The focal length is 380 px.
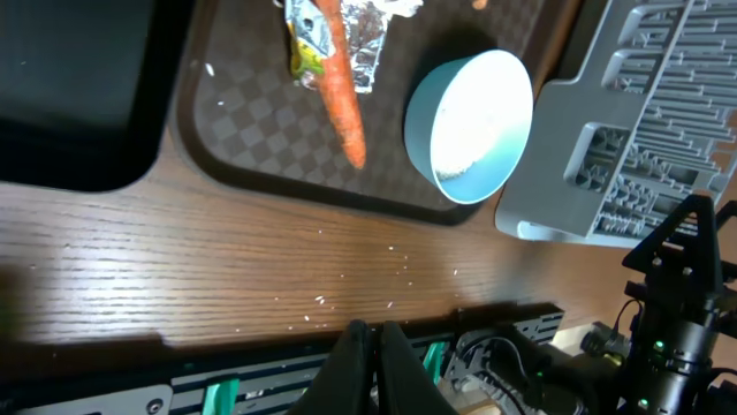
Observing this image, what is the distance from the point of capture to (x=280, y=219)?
26.9 cm

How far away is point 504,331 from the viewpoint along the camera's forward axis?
469 mm

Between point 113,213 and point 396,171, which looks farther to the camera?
point 396,171

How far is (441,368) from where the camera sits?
426 millimetres

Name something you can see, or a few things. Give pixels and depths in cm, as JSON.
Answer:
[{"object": "yellow-green wrapper", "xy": [305, 52], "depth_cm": 19.6}]

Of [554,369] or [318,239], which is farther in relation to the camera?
[554,369]

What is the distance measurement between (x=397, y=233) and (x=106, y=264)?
220mm

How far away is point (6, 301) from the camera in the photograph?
0.192 m

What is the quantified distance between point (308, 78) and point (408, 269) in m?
0.211

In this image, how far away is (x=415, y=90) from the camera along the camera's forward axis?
0.973 feet

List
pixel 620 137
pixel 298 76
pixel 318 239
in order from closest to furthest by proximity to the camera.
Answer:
1. pixel 298 76
2. pixel 318 239
3. pixel 620 137

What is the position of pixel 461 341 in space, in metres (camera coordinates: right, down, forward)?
(0.102, 0.152, 0.426)

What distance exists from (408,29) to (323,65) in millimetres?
95

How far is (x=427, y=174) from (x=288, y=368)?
19.0cm

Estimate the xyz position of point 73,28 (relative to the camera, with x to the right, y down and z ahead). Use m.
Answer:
(-0.136, -0.082, 0.169)

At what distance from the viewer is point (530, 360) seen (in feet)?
1.435

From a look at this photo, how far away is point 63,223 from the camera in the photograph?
19.4 cm

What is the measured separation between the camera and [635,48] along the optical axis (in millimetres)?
340
